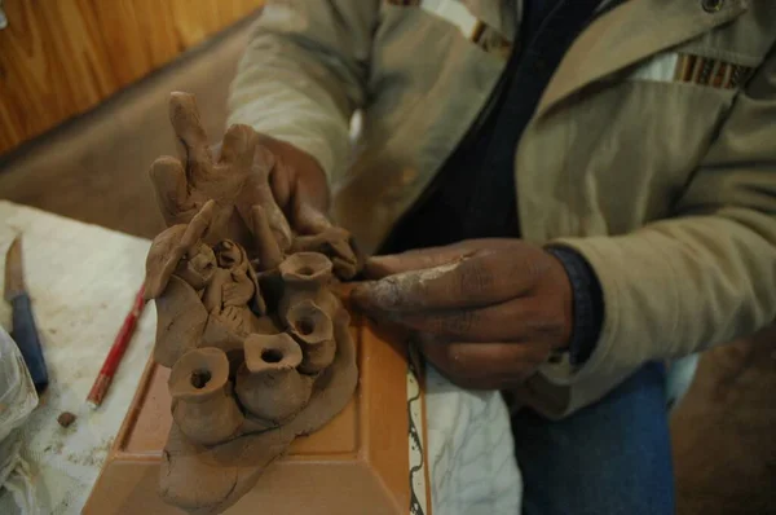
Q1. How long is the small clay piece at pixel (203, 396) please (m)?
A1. 0.060 m

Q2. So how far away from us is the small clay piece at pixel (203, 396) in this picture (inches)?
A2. 21.1 in

